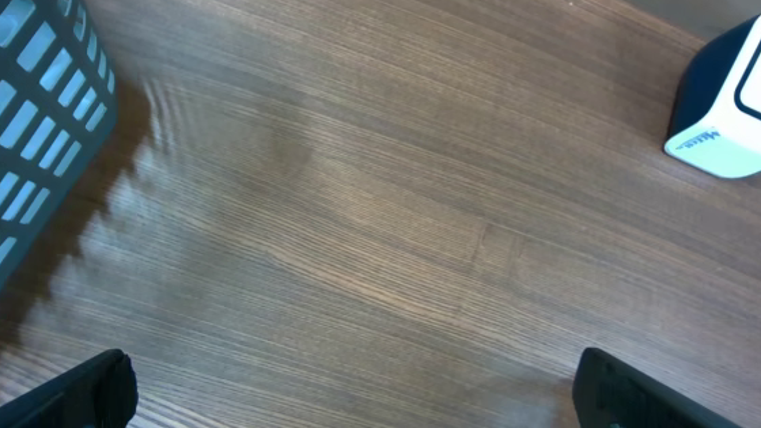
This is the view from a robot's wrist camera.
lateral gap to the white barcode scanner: 31.9 cm right.
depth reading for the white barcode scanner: 37.0 cm.
